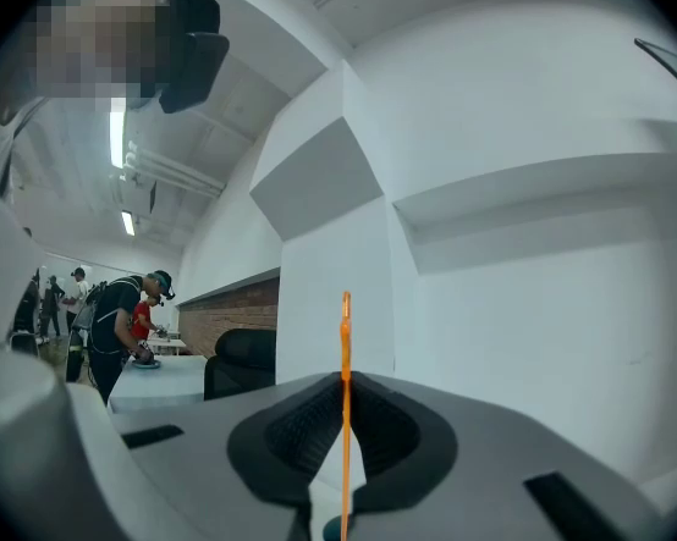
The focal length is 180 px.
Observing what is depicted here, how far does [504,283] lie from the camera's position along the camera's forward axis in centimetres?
34.1

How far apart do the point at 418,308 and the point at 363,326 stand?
175 mm

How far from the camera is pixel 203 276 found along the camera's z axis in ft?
5.559

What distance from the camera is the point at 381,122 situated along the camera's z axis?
0.500 meters

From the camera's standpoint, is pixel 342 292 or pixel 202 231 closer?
pixel 342 292

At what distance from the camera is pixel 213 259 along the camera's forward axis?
59.74 inches

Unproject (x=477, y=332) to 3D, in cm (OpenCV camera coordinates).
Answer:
(32.8, 14.4, 35.5)

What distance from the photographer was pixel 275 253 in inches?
30.49

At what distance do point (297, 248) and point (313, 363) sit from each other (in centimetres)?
34.6

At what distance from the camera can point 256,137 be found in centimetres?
170.8

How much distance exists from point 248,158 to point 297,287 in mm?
1829

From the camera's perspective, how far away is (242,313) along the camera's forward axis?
1.192 m

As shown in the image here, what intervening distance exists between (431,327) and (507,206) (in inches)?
14.97

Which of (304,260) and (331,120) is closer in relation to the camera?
(331,120)

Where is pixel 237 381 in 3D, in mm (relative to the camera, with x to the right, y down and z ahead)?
(-455, 484, 681)

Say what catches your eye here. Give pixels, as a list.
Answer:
- stick (345,452)

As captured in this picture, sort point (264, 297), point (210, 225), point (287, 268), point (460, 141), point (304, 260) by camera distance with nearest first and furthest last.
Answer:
point (460, 141)
point (304, 260)
point (287, 268)
point (264, 297)
point (210, 225)

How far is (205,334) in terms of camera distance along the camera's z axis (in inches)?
69.65
